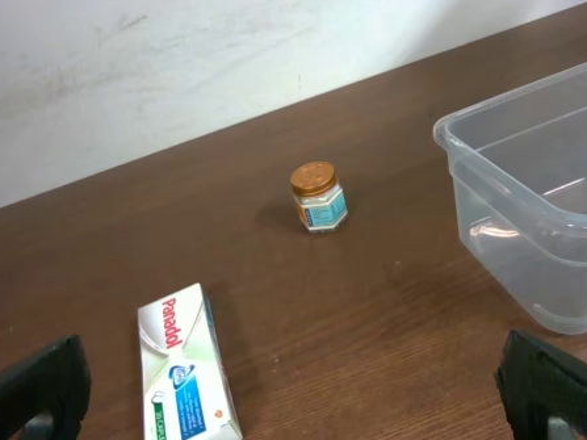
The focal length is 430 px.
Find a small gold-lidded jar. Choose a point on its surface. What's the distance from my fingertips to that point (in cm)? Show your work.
Where the fingertips would meet: pixel (293, 355), depth ≈ 9.5 cm
Small gold-lidded jar: pixel (318, 197), depth ≈ 36.2 cm
Ahead = object depth - fingertip depth = 36.2 - 9.5 = 26.7 cm
Right of the fingertips ≈ 1.8 cm
Down from the fingertips ≈ -4.0 cm
Straight-line distance = √(ahead² + right² + down²) = √(26.7² + 1.8² + (-4.0)²) = 27.1 cm
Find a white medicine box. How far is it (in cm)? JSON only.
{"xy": [185, 369], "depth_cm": 26.6}
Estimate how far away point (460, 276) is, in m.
0.304
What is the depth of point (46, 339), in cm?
36.1
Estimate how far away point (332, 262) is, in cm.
34.9
